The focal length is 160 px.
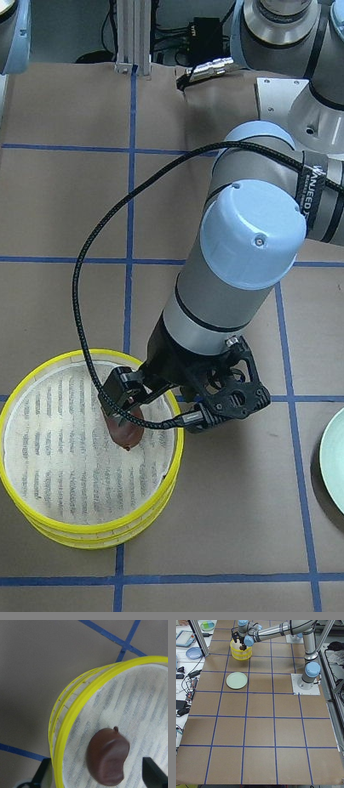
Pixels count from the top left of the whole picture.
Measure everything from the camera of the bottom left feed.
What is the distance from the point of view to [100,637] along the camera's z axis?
27.4 centimetres

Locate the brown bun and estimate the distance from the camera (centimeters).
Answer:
[107,759], 16.7 centimeters

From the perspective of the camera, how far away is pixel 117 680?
0.189 meters

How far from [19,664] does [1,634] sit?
1.90 inches

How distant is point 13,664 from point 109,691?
0.501 ft

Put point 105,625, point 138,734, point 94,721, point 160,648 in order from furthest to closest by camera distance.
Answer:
point 160,648 > point 105,625 > point 138,734 > point 94,721

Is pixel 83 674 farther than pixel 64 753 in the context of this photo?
Yes

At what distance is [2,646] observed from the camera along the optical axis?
23.7 centimetres

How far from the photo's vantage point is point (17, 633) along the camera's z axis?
0.789 feet

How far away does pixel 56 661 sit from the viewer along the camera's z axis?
260 mm

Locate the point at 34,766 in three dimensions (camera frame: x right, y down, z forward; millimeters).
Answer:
(-83, 104, 272)

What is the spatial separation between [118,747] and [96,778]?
40 mm

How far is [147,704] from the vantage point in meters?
0.213

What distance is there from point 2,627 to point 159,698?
0.243 meters

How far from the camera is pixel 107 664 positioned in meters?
0.283

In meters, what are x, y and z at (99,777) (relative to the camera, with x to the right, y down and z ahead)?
(0.016, 0.076, 0.169)

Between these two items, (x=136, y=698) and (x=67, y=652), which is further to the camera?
(x=67, y=652)

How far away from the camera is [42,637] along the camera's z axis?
250 millimetres
